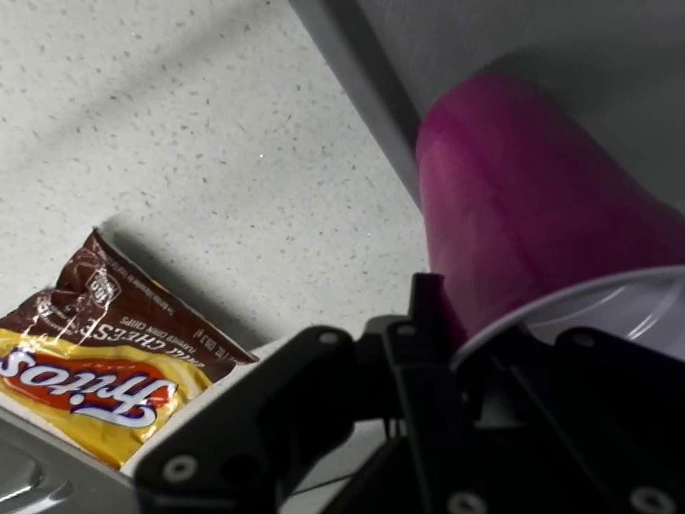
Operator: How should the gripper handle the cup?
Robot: Grip it gently by the wall near the rim so that the thin side doesn't get crushed.
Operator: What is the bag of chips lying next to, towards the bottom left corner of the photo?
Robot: It is next to a grey metallic edge, which looks like part of a sink or tray.
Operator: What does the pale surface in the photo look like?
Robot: It is an off-white surface with small brown and grey speckles, like a countertop.
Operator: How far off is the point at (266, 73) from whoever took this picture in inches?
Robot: 9.0 inches
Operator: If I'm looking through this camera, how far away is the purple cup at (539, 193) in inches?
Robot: 5.4 inches
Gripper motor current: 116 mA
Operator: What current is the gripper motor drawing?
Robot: The gripper motor is drawing 116 mA.
